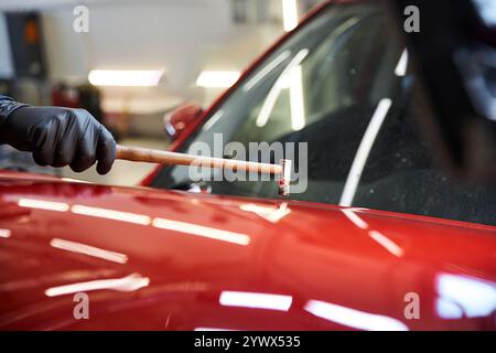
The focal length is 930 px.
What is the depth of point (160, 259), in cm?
102.6
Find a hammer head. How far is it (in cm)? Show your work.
Pixel: (284, 178)
Edge pixels: (283, 195), (286, 159)
Apparent size = √((286 - 283)² + (195 - 159)²) = 36 px
Actual size ≈ 5.2 cm
Distance = focal length · actual size / apparent size = 930 · 5.2 / 36 = 134.3 cm
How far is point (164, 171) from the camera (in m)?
1.438
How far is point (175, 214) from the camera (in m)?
1.119
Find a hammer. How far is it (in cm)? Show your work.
Pixel: (208, 162)
Edge pixels: (118, 151), (290, 175)
Apparent size = √((290 - 118)² + (175 - 151)²) = 174 px
Actual size ≈ 22.0 cm
Distance = focal length · actual size / apparent size = 930 · 22.0 / 174 = 117.6 cm
